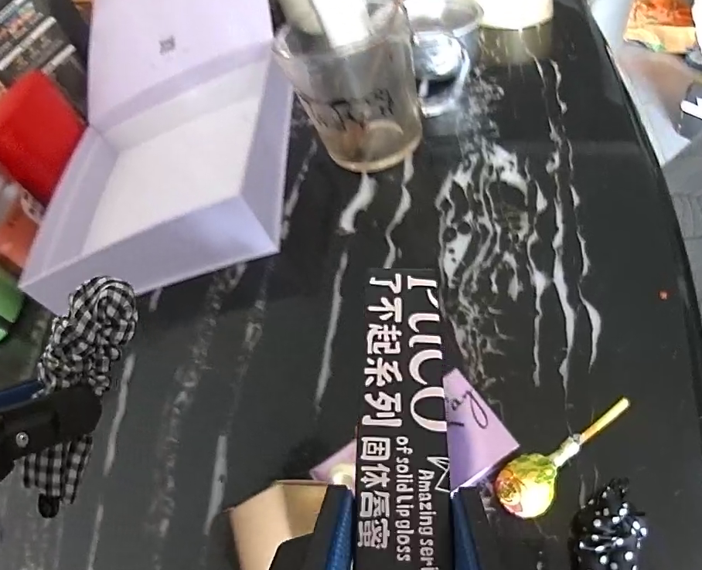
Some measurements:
> Pixel (423,146) is how far from the camera?
A: 34.6 cm B: 52.3 cm
A: 34.6 cm
> Pixel (602,8) is how far from the camera?
A: 46.3 cm B: 391.1 cm C: 94.3 cm D: 192.1 cm
A: 46.3 cm
> Pixel (32,171) is how far from the camera?
A: 41.9 cm B: 9.9 cm C: 4.8 cm D: 20.4 cm
A: 41.9 cm
> Pixel (676,188) is how far from the camera?
A: 26.3 cm B: 15.7 cm C: 44.0 cm D: 9.4 cm
C: 44.0 cm
> Pixel (649,8) is how far from the camera?
A: 81.4 cm B: 141.9 cm
B: 141.9 cm
> Pixel (376,357) is how far from the camera?
A: 14.4 cm B: 63.2 cm C: 30.2 cm D: 132.4 cm
A: 14.4 cm
